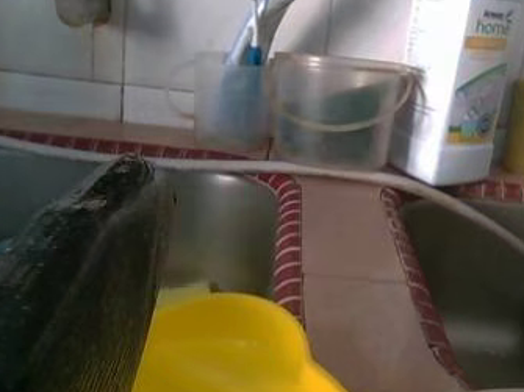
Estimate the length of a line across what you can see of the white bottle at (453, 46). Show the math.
True size ≈ 8.4 cm
Edges: (407, 39), (507, 54)
Size in pixels = √((507 − 407)² + (54 − 39)²) = 101 px
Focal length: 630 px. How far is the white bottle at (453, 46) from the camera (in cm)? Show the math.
Depth = focal length × true size / size in pixels = 630 × 8.4 / 101 = 52.4 cm
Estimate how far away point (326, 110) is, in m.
0.49
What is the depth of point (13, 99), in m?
0.60
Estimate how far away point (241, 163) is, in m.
0.52
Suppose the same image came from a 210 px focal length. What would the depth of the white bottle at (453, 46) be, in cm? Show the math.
Depth = focal length × true size / size in pixels = 210 × 8.4 / 101 = 17.5 cm
